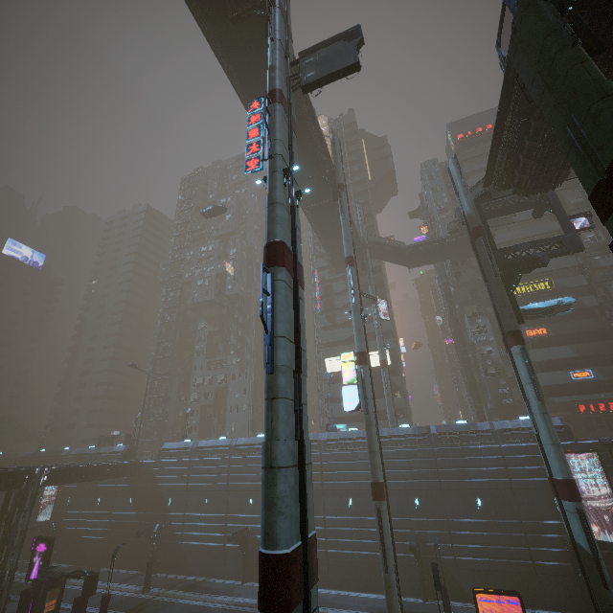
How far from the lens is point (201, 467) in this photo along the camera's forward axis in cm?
3897

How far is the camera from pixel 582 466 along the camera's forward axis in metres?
26.5

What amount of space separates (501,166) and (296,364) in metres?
21.2

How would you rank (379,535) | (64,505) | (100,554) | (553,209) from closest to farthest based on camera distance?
(379,535), (553,209), (100,554), (64,505)

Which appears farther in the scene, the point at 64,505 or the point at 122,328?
the point at 122,328

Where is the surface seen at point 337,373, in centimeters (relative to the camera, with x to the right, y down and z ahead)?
(497, 1063, 4894)

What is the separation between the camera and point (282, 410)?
8625mm

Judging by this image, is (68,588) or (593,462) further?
(68,588)

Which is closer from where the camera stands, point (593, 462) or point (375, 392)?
point (593, 462)

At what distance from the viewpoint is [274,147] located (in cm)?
1305

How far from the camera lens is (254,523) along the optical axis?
3422 cm

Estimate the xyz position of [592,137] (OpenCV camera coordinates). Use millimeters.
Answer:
(8432, -4986, 9039)

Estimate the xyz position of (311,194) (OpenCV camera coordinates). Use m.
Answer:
(0.66, -13.97, 38.38)

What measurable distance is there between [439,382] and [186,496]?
63.5m

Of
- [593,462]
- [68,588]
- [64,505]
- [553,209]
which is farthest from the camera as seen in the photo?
[64,505]

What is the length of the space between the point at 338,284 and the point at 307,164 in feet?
82.2

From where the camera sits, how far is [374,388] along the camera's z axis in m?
46.4

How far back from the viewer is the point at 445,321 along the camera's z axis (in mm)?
64312

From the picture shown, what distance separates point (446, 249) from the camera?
45.3 metres

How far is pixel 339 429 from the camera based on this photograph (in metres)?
45.9

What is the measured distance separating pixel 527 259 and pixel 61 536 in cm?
6479

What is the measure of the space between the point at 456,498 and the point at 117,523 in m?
41.8

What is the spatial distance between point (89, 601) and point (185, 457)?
15130 mm
